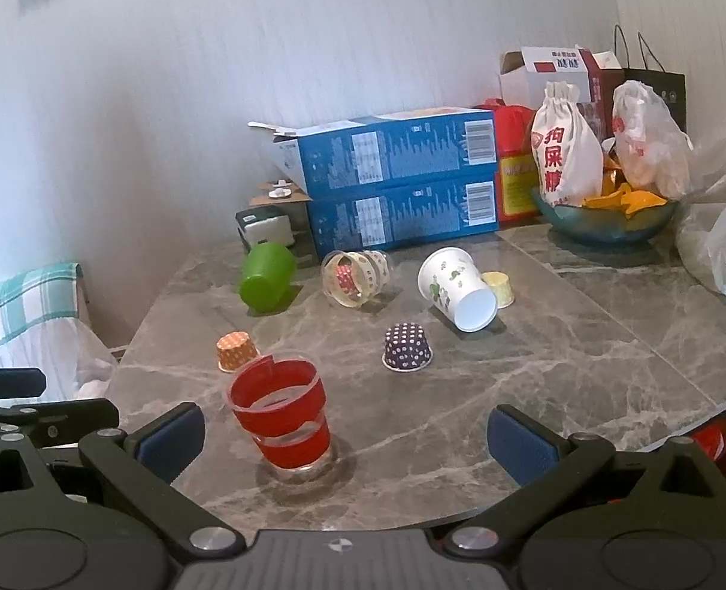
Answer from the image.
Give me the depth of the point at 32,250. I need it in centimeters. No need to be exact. 84 centimeters
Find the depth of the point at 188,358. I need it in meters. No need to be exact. 0.49 meters
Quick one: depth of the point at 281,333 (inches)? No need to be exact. 20 inches
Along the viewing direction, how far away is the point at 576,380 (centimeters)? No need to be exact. 35 centimeters
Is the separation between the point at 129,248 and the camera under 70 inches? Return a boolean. true
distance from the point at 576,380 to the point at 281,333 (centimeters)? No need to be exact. 33 centimeters
